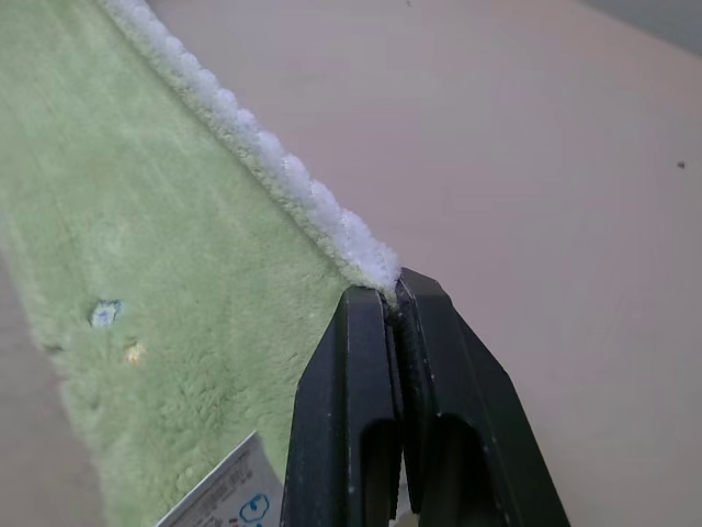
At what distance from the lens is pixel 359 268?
0.304ft

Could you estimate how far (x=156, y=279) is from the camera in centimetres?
12.5

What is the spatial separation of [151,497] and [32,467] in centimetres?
4.4

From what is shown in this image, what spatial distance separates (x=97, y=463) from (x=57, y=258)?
0.066 m

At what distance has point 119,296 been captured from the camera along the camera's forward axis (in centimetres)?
12.5

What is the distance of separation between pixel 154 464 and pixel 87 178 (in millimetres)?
103

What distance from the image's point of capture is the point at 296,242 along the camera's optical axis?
118mm

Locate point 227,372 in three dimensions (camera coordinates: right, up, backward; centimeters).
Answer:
(-2.9, -2.7, -10.8)

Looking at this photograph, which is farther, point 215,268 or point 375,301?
point 215,268

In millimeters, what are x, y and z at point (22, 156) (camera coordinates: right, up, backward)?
(-120, 40, -160)

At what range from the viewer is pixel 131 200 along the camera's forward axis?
0.142 m

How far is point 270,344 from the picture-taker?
0.357ft

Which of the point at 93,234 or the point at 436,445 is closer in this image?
the point at 436,445

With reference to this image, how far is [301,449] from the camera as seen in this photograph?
0.190 feet

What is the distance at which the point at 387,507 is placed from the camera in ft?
0.203

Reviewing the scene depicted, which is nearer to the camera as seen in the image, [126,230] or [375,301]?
[375,301]

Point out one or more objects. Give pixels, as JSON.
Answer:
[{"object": "white label", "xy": [226, 488]}]

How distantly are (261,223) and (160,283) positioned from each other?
1.35 inches
